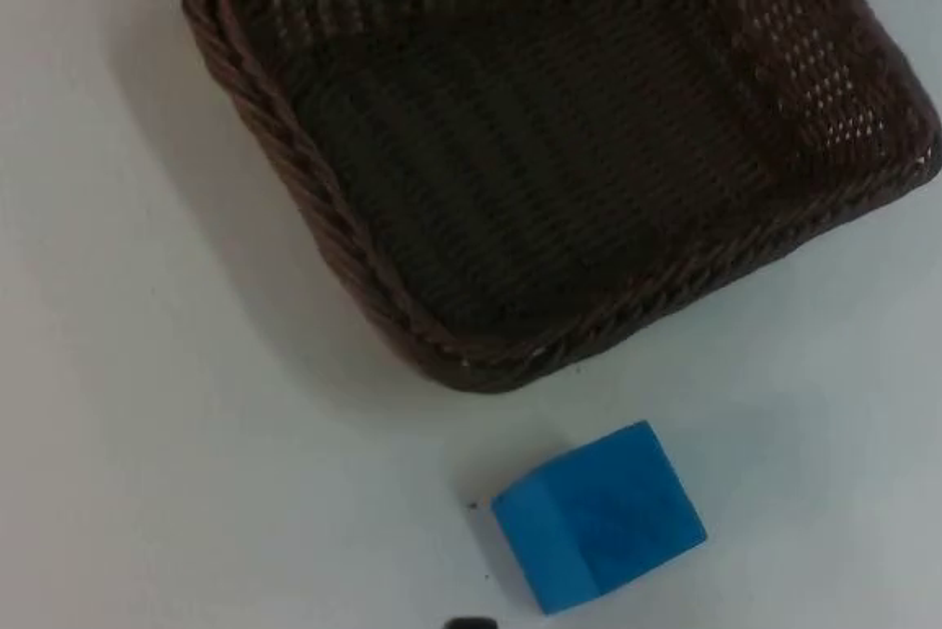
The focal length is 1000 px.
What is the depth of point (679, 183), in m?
0.45
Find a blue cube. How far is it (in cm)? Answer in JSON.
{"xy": [599, 517], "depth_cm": 33.7}
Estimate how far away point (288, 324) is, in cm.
37.5
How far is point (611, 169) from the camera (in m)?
0.44
